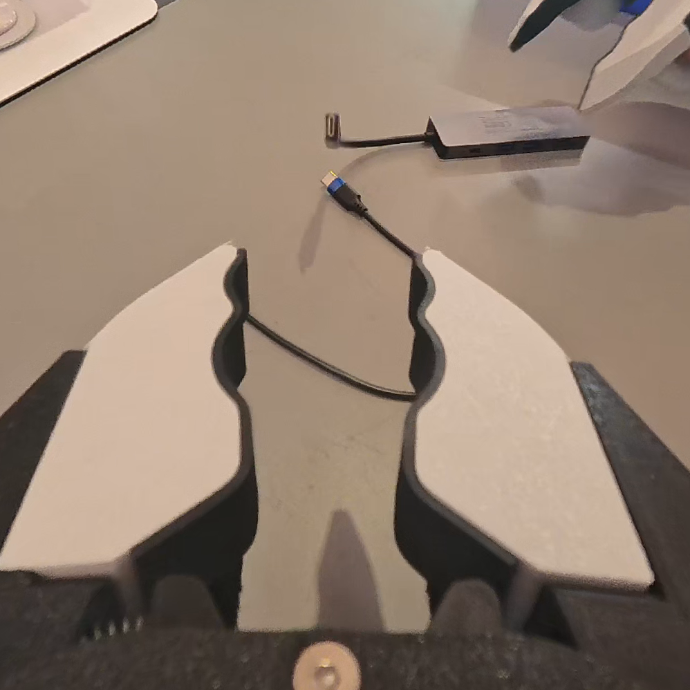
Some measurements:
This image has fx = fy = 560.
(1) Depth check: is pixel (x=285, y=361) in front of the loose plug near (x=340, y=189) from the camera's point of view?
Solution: Yes.
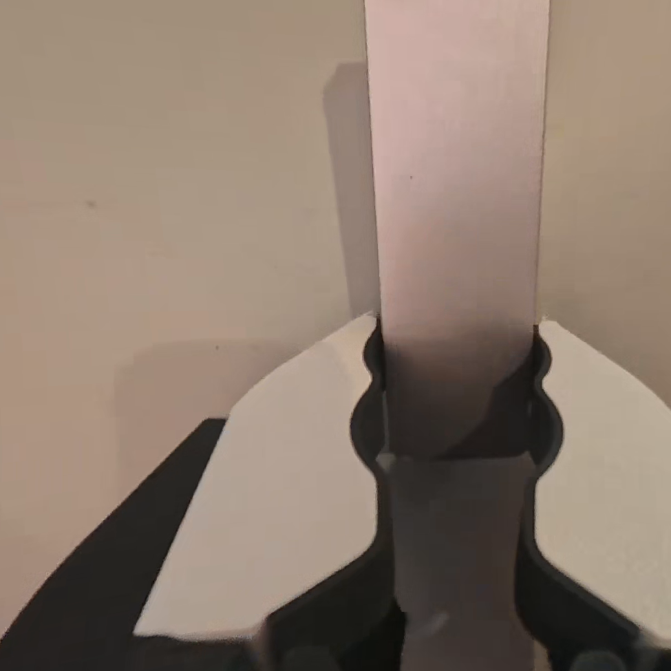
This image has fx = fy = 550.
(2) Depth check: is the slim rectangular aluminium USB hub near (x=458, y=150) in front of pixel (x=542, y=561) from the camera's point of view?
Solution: No.
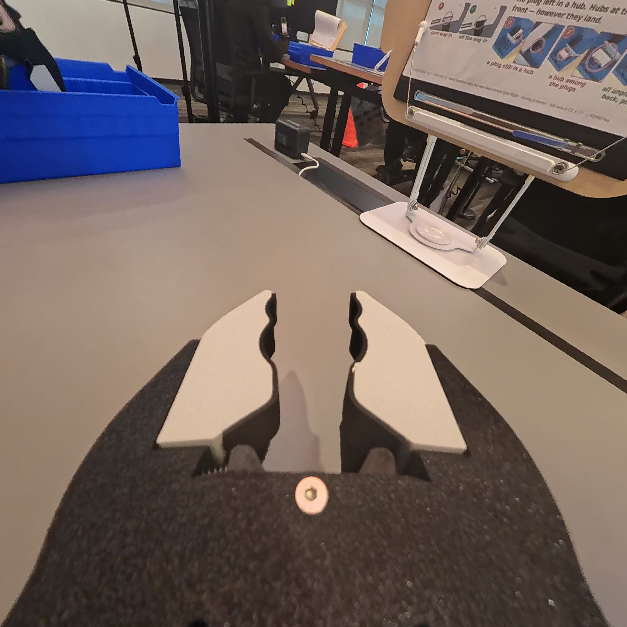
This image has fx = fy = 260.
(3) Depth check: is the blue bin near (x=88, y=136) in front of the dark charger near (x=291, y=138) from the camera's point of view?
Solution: Yes.
